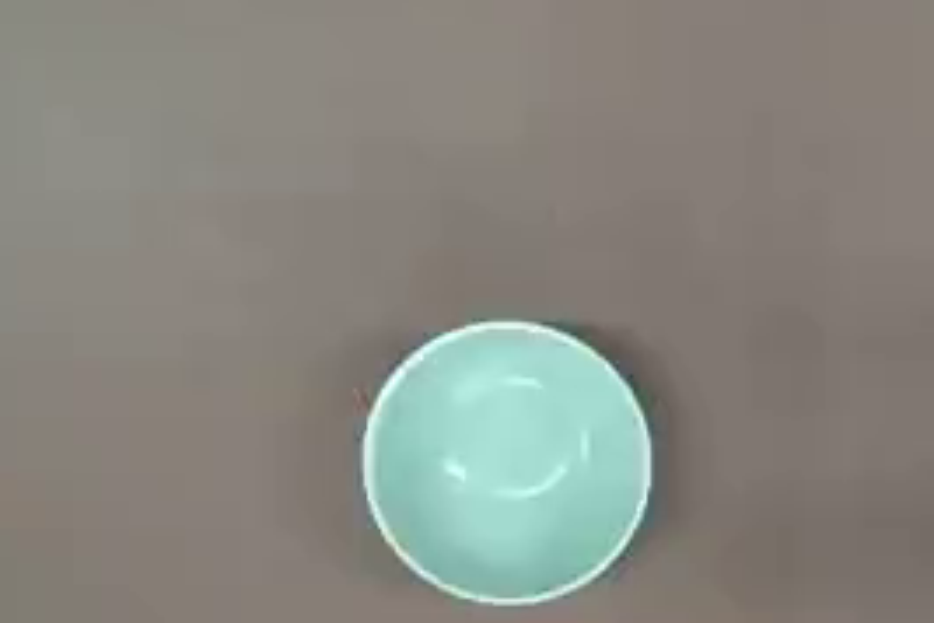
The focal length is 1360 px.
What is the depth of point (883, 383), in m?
0.621
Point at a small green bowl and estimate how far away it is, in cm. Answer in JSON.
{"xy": [505, 446], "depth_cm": 59.9}
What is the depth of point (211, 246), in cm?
59.7
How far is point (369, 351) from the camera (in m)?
0.609
